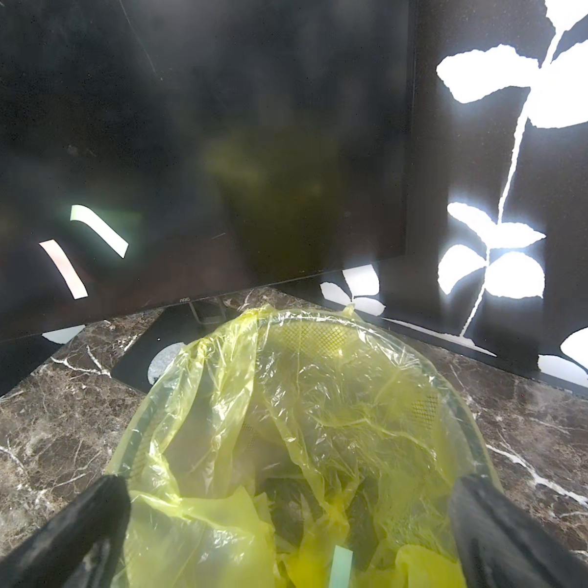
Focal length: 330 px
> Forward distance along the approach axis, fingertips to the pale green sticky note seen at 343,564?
13.2 cm in the pointing direction.
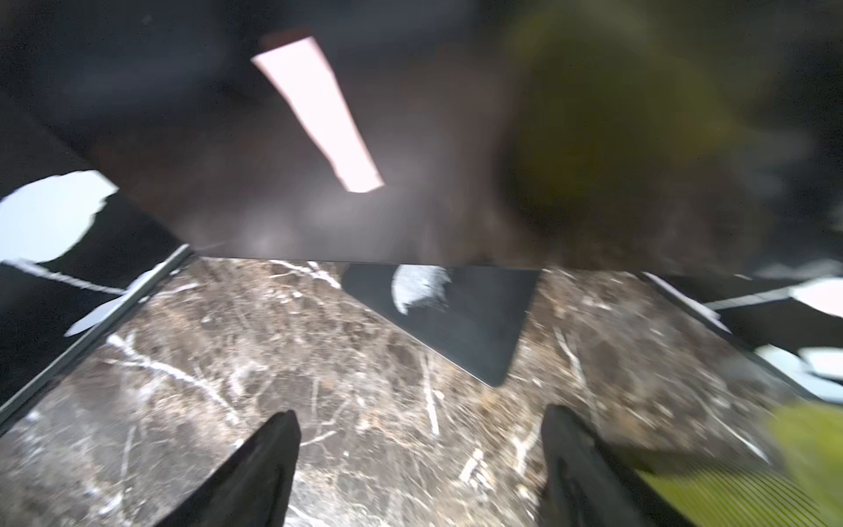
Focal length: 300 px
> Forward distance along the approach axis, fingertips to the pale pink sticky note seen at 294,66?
6.6 cm in the pointing direction.
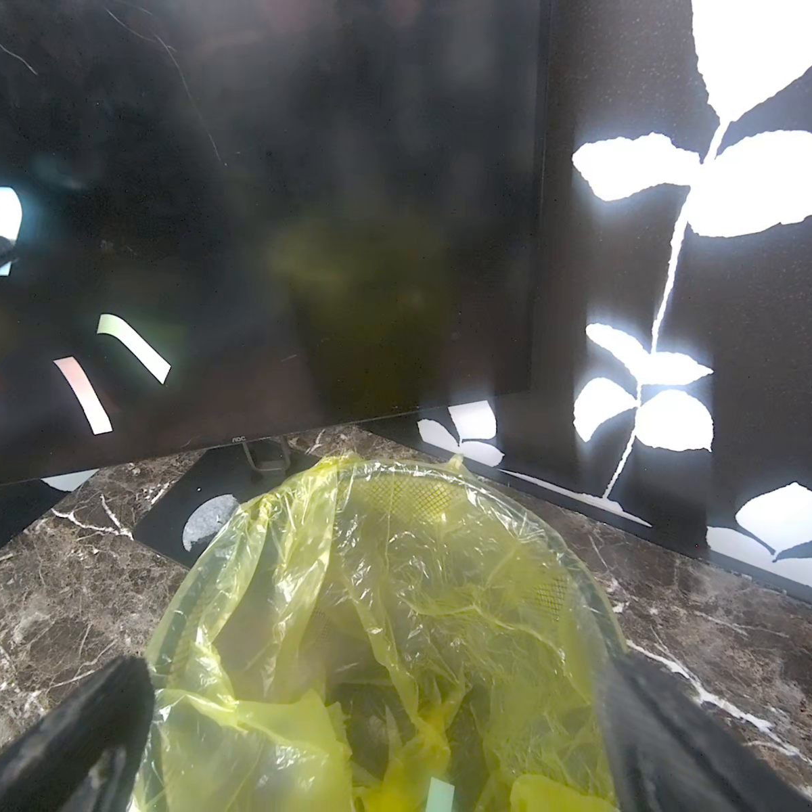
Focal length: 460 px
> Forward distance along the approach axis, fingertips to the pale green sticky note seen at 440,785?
14.0 cm in the pointing direction.
